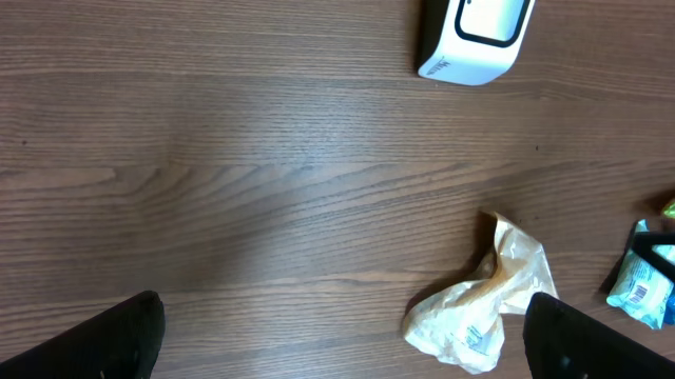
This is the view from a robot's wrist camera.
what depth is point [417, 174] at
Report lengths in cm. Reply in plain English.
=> Point [417, 174] has a depth from the camera of 39.2 cm.
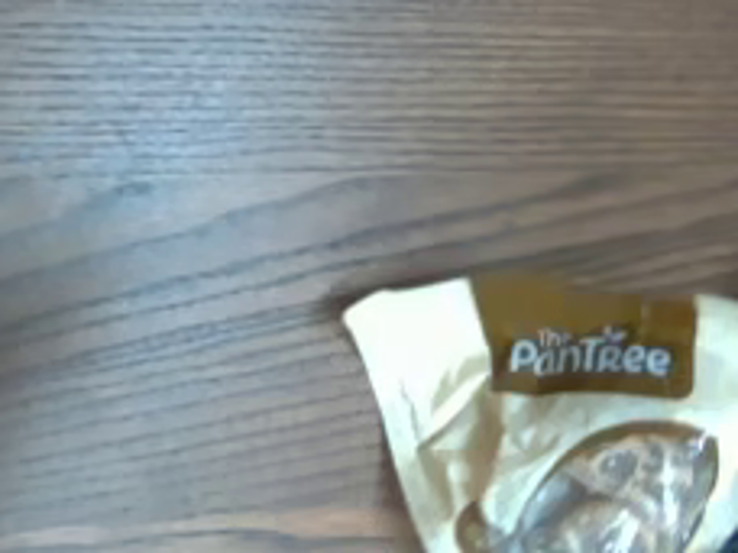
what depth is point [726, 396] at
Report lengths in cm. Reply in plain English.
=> Point [726, 396] has a depth from the camera of 38.0 cm.
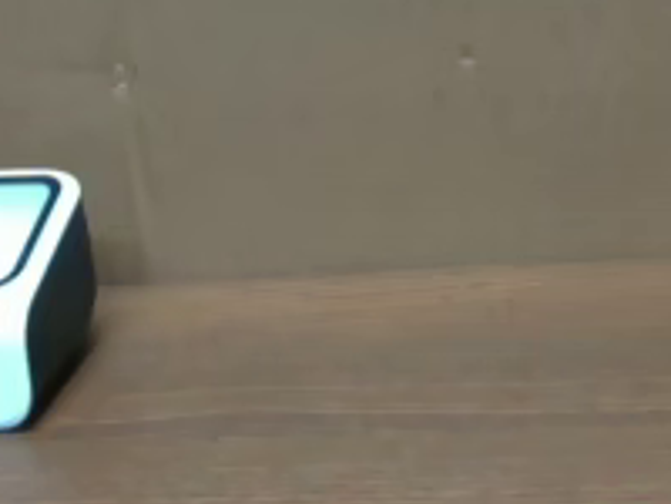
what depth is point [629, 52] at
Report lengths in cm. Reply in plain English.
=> Point [629, 52] has a depth from the camera of 58.3 cm.
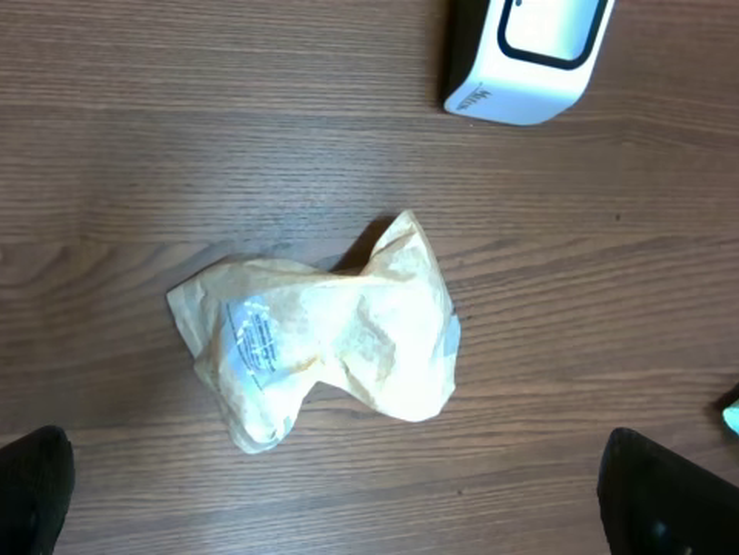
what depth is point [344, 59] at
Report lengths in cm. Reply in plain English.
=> Point [344, 59] has a depth from the camera of 36.6 cm.
